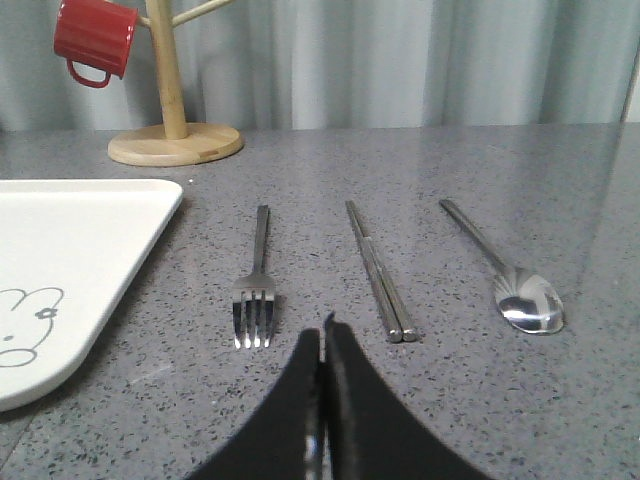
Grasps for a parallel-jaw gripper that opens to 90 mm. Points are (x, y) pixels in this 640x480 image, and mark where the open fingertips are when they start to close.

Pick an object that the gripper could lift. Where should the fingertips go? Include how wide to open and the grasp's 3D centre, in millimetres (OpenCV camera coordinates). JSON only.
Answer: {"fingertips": [[214, 312], [294, 308]], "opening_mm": 45, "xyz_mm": [-35, 46, 275]}

